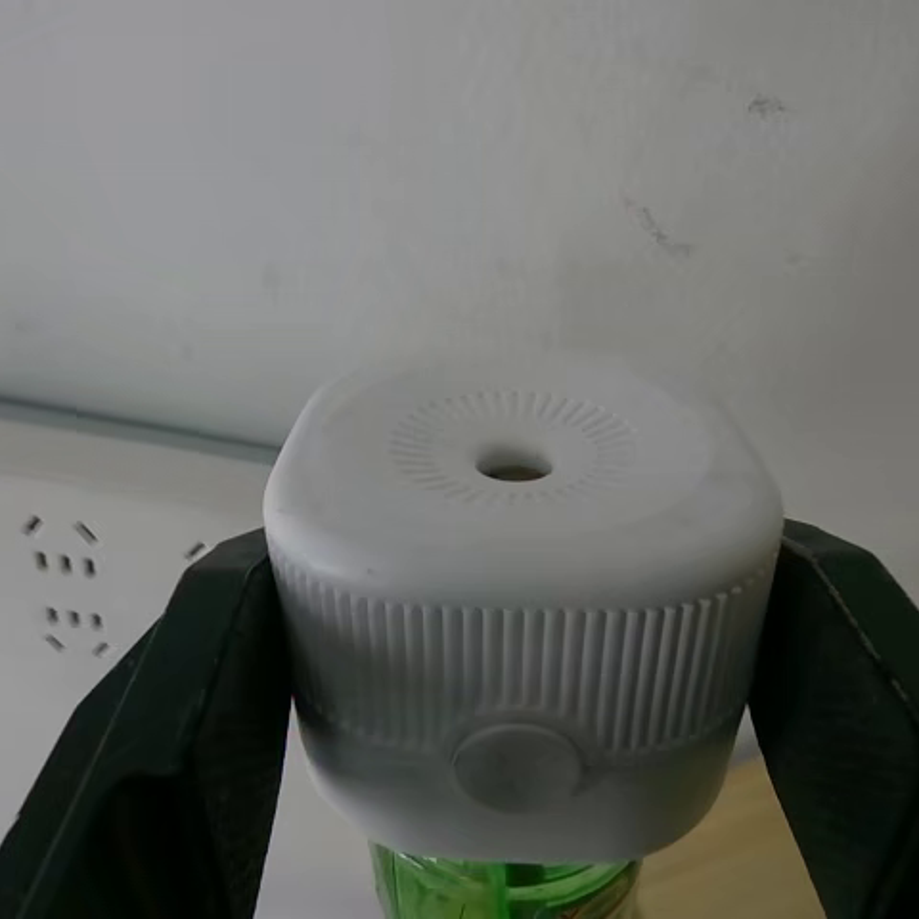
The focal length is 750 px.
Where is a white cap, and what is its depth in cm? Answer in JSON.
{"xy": [523, 546], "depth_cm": 6.8}
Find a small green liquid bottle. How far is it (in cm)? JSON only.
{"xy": [420, 889], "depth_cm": 10.1}
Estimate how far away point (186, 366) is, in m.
0.176
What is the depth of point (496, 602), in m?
0.067
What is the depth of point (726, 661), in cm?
7.4
